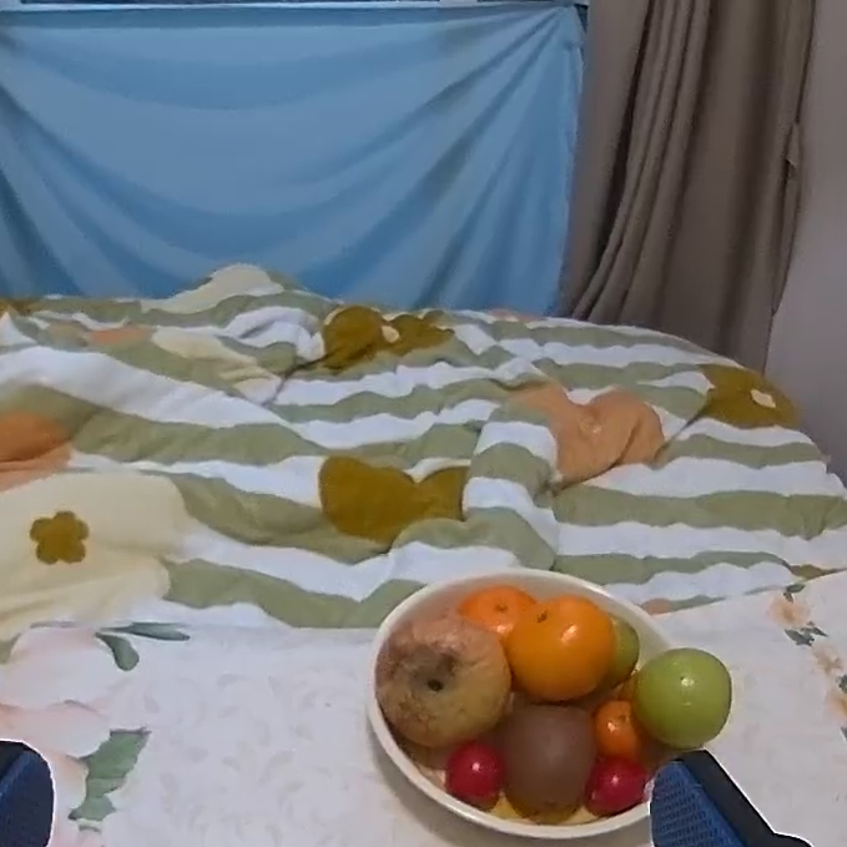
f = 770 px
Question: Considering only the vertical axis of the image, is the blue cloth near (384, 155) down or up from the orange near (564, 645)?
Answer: Up.

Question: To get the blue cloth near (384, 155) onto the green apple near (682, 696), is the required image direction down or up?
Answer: Down.

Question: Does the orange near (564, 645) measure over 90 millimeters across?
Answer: No.

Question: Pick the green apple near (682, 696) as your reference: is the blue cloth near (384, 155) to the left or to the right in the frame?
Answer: Left.

